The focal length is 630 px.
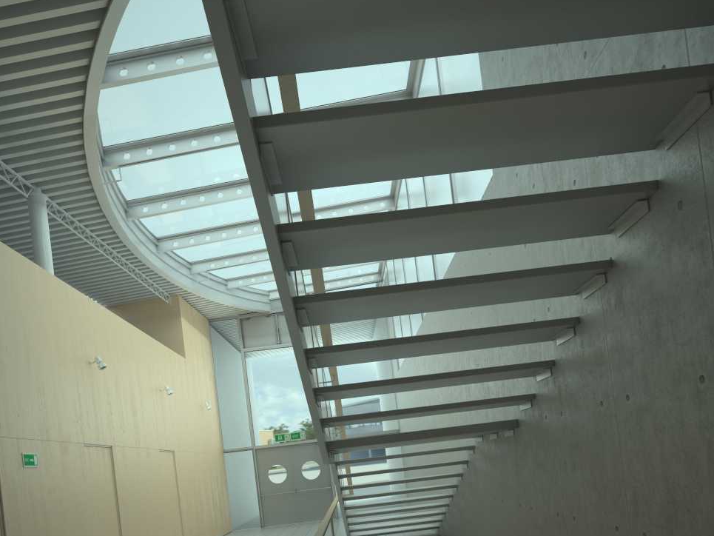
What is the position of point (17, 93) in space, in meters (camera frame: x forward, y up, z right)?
(6.75, 1.59, -3.25)

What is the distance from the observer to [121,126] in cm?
860

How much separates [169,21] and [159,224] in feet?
16.9

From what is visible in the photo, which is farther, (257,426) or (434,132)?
(257,426)

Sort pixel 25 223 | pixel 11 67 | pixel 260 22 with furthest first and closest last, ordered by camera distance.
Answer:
pixel 25 223
pixel 11 67
pixel 260 22

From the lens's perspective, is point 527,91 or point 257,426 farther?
point 257,426

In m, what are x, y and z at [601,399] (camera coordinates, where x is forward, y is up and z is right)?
(3.23, -0.66, 1.27)

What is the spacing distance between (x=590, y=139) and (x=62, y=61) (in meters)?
5.46

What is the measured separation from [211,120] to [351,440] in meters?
5.49

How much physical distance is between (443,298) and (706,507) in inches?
60.8

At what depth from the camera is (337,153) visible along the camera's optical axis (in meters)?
2.43

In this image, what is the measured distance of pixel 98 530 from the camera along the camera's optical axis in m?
7.57

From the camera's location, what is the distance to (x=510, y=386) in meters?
5.00

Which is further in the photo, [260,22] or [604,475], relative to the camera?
[604,475]

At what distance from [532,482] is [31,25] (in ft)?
18.3

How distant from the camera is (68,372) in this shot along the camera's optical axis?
25.4 feet

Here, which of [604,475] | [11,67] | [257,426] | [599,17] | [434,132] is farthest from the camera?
[257,426]

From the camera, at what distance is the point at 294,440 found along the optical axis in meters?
16.1

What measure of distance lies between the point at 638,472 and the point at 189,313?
1318 centimetres

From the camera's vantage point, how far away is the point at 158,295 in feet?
43.8

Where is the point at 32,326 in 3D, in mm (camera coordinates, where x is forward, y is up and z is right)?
(7123, -639, -3620)

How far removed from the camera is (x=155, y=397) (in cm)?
1107

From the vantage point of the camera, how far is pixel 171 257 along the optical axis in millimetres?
13022
